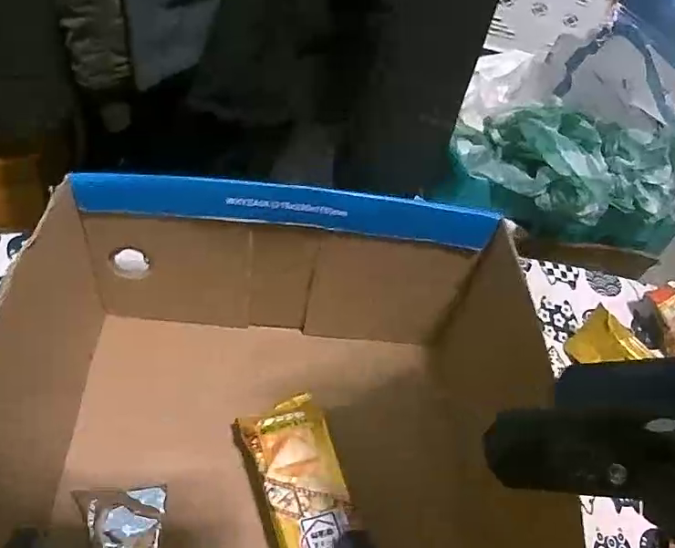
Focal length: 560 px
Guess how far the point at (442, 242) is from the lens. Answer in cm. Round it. Approximately 29 centimeters.
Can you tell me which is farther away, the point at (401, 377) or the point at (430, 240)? The point at (401, 377).
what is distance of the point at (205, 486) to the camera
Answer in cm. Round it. Approximately 27 centimeters.
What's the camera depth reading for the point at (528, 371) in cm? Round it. Approximately 24 centimeters.
